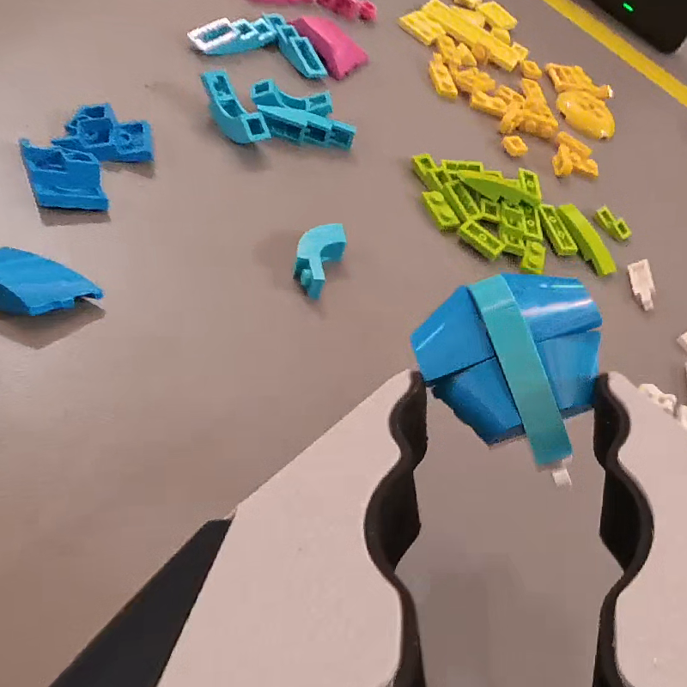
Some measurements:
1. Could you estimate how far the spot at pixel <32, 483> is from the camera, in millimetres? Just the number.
163
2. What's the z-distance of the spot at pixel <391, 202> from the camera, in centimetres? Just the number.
25.5
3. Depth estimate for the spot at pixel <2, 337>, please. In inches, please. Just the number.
7.3
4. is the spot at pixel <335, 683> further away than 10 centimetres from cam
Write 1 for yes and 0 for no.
0
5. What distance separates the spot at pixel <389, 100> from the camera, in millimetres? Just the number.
294
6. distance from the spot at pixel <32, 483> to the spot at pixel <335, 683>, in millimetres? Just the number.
111
